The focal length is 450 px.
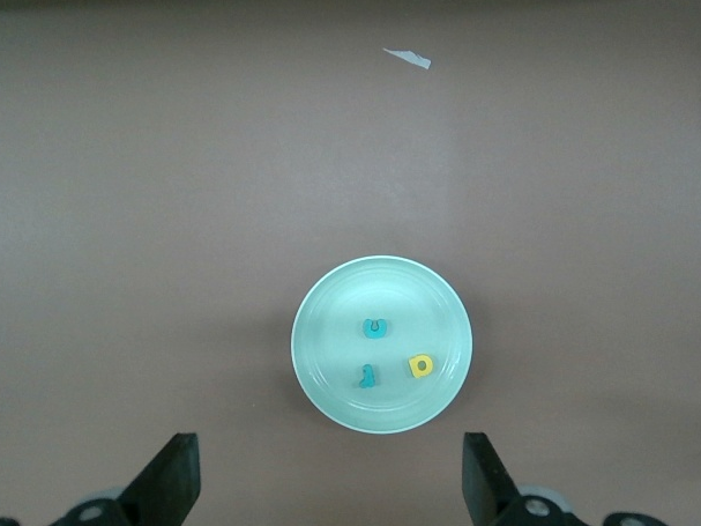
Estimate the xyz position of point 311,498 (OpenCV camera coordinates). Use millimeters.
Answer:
(-46, 278, 521)

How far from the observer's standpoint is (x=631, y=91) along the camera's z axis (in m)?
0.49

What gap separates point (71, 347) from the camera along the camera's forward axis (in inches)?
20.46

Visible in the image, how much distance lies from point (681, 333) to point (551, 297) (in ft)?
0.52

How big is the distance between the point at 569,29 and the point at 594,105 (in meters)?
0.09

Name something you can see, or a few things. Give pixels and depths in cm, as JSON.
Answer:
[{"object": "green plate", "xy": [335, 326], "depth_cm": 50.6}]

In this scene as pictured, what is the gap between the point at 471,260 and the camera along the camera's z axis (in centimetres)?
50.4

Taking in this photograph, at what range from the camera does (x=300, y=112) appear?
501 millimetres

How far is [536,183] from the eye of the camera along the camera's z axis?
49.8 centimetres

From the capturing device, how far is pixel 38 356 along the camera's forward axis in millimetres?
521

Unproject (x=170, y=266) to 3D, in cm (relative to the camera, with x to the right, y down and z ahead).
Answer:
(-20.5, 0.4, 51.3)

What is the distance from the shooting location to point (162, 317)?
51.5 centimetres

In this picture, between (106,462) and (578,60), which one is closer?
(578,60)

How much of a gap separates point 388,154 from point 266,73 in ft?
0.53

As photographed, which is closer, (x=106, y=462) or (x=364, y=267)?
(x=364, y=267)

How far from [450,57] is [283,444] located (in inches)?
18.84

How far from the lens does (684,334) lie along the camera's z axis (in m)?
0.50
